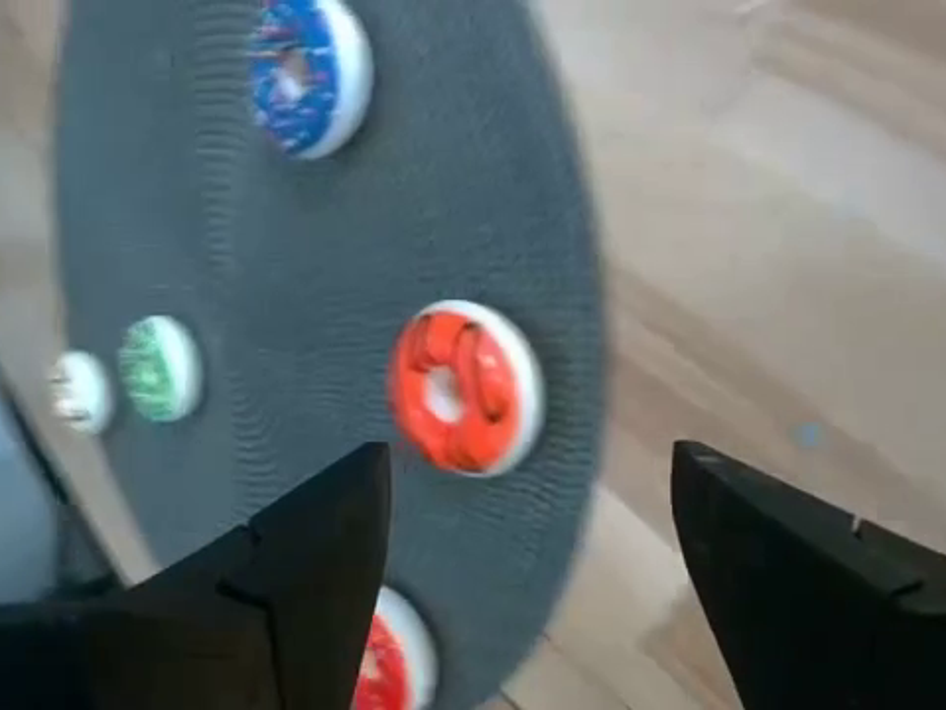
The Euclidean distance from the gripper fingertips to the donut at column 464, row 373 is 67 mm.
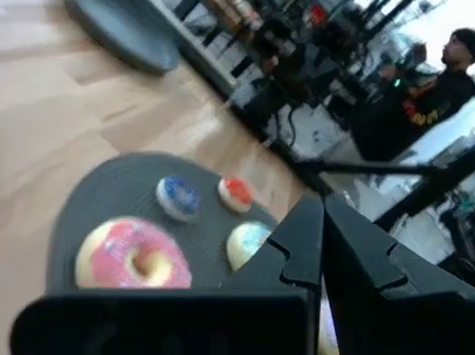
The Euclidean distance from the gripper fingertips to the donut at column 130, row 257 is 205 mm.
